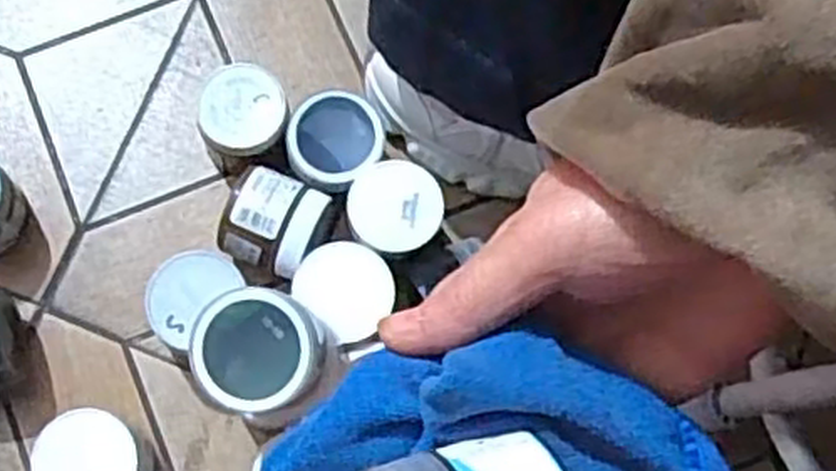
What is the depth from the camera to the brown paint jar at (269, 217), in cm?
59.4
